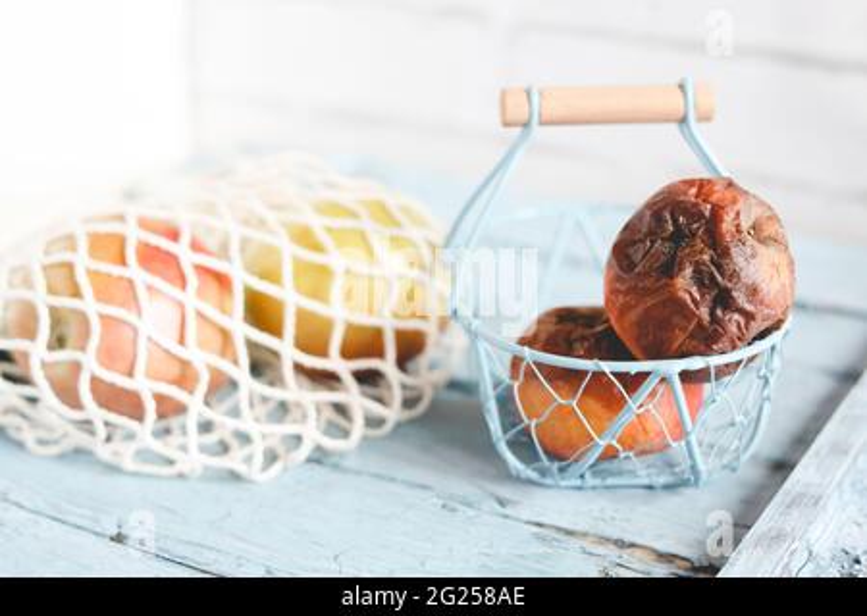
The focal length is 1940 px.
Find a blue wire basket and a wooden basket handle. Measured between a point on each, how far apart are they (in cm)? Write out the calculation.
Blue wire basket: pixel (656, 384), depth ≈ 73.5 cm
Wooden basket handle: pixel (605, 104), depth ≈ 76.4 cm
Offset across the image ≈ 11.0 cm
Depth offset = 76.4 - 73.5 = 2.9 cm
Total distance = √(offset across the image² + depth offset²) = √(11.0² + 2.9²) = 11.4 cm
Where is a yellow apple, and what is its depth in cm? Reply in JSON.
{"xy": [361, 280], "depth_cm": 83.2}
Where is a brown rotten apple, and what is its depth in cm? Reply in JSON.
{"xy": [698, 272], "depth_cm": 71.0}
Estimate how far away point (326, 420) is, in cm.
82.2
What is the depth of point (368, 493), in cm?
76.5
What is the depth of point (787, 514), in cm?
71.7
